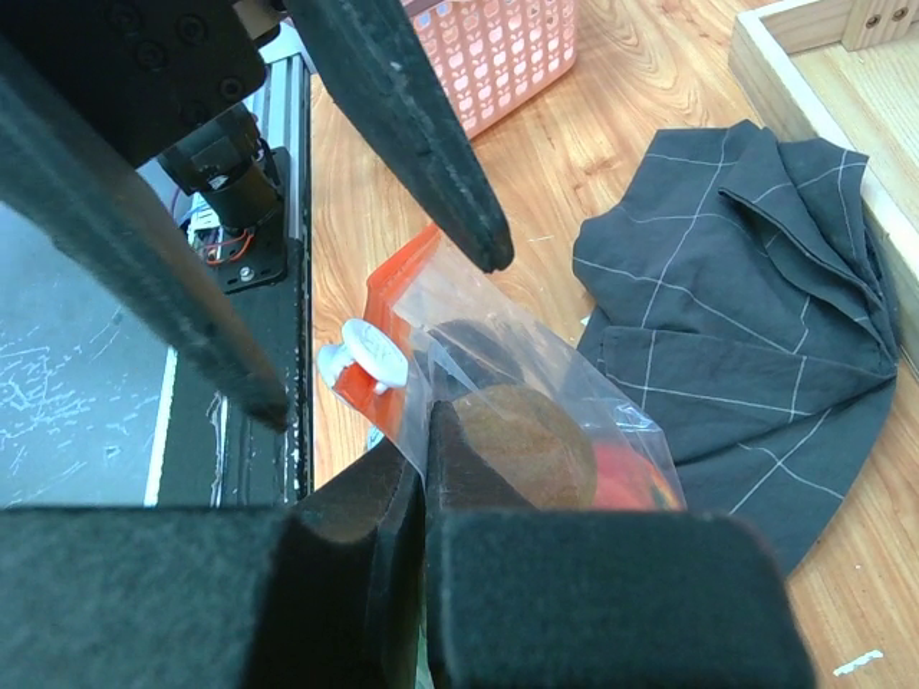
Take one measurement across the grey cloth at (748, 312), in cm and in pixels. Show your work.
Real span ≈ 21.7 cm
Edges: (604, 214), (889, 408)
Span in pixels = √((889 - 604)² + (408 - 214)²) = 345 px
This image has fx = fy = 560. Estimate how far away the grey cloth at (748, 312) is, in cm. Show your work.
Depth = focal length · real span / span in pixels = 560 · 21.7 / 345 = 35.2 cm
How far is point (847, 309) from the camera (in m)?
0.345
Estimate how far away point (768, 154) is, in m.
0.399
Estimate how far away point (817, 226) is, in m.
0.382
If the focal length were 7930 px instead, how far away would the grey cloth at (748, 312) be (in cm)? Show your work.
Depth = focal length · real span / span in pixels = 7930 · 21.7 / 345 = 498.8 cm
